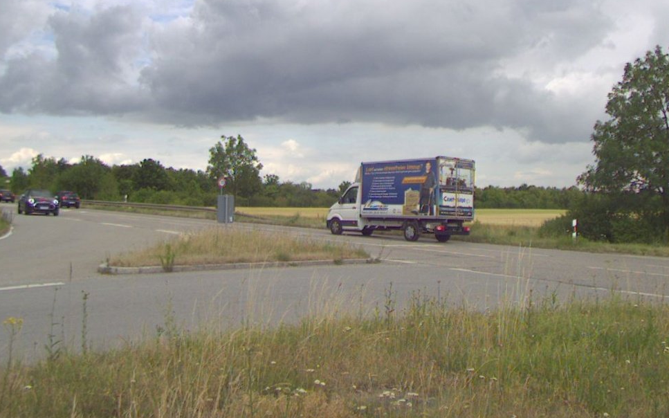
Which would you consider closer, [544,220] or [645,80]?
[645,80]

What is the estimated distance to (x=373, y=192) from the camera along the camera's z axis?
27.8 m

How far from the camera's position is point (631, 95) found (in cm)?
3006

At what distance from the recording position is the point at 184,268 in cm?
1210

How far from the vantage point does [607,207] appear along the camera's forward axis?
110ft

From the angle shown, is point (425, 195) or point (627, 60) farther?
point (627, 60)

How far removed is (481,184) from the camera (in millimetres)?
25835

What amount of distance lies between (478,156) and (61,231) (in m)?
14.9

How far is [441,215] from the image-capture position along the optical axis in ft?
84.2

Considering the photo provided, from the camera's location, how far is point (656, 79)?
2887 cm

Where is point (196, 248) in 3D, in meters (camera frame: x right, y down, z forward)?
(-2.77, 0.74, 13.65)

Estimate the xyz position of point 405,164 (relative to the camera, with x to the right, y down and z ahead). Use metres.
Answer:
(2.73, -1.67, 26.39)

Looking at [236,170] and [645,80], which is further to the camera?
[236,170]

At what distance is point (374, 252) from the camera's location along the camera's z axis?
52.7 feet

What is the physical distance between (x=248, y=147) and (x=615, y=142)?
106 ft

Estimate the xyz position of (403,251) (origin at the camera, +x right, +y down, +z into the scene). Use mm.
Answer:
(1675, 988, 16713)

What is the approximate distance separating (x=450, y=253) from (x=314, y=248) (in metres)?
4.01

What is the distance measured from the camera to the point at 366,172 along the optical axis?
28310 millimetres

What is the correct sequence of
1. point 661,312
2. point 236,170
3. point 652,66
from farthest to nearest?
point 236,170 → point 652,66 → point 661,312

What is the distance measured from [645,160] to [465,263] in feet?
58.9

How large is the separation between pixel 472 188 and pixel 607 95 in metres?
9.42

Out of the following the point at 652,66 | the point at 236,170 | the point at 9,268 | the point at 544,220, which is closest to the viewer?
the point at 9,268

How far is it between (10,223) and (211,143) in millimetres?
32051
